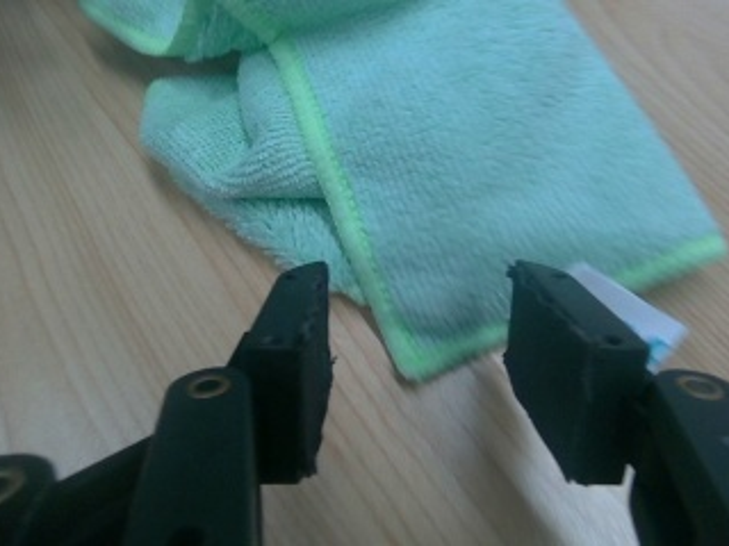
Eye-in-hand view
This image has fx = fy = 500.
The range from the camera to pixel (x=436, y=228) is 13 centimeters.
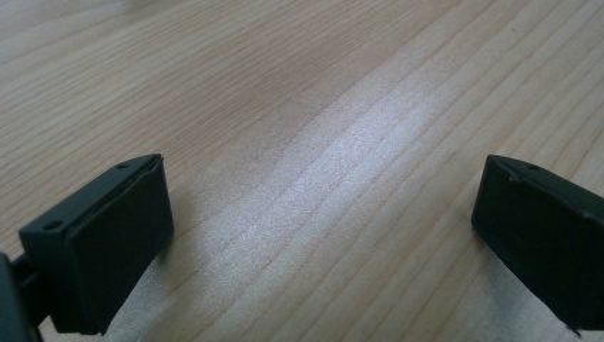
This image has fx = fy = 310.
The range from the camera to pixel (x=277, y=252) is 9 centimeters.
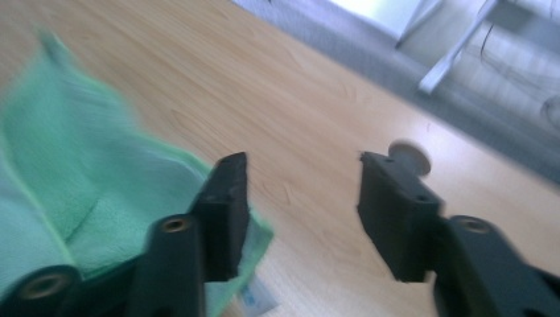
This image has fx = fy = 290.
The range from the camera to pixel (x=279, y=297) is 22 centimeters.
